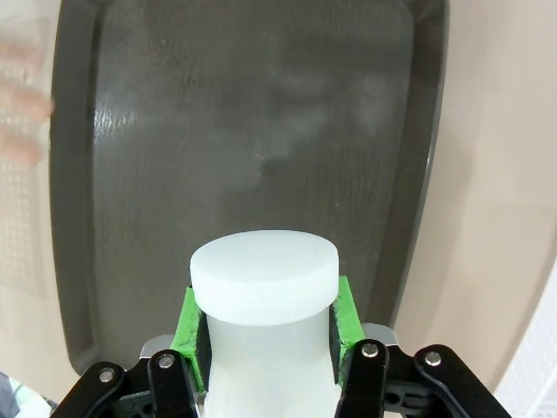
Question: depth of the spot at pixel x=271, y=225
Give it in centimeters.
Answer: 27.9 cm

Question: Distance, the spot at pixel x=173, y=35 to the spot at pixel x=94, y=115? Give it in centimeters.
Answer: 9.6 cm

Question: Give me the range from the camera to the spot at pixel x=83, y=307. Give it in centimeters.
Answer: 32.9 cm

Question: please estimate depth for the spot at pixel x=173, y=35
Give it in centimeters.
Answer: 26.0 cm

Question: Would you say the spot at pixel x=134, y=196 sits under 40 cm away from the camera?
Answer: yes

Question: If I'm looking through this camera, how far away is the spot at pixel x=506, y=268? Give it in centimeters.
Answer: 25.3 cm

